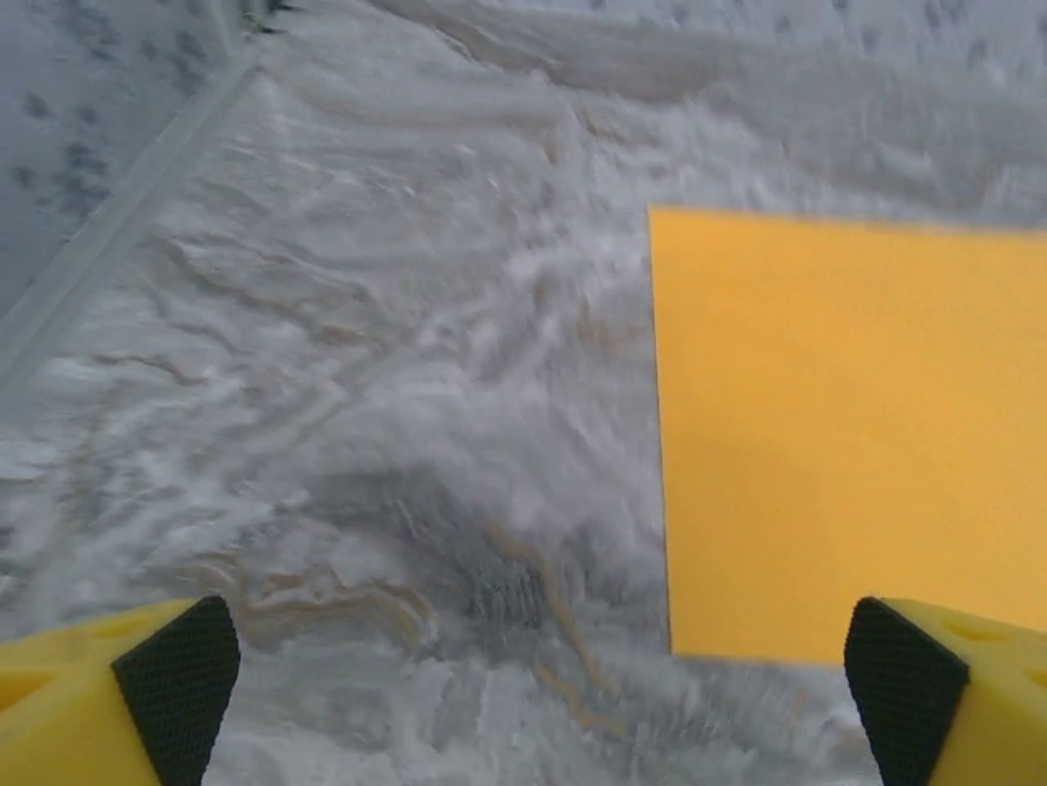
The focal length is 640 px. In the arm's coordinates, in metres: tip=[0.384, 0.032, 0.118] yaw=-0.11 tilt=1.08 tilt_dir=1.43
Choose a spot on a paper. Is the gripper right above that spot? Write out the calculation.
Paper: at (851, 426)
Going straight down, the gripper lands at: (523, 738)
Gap right in the picture ≈ 0.116 m
Gap up in the picture ≈ 0.098 m
Picture right, in the arm's axes = (cos(yaw), sin(yaw)) = (cos(-0.11), sin(-0.11)) = (0.994, -0.110)
Picture up, in the arm's axes = (-sin(yaw), cos(yaw)) = (0.110, 0.994)
Move = gap right × picture right + gap up × picture up = 0.116 × (0.994, -0.110) + 0.098 × (0.110, 0.994) = (0.126, 0.085) m
New position = tip + move = (0.384, 0.032) + (0.126, 0.085) = (0.510, 0.117) m
Length of the move = √(0.126² + 0.085²) = 0.152 m
Lined up (within 0.02 m)? 0.152 ≥ 0.02, so no
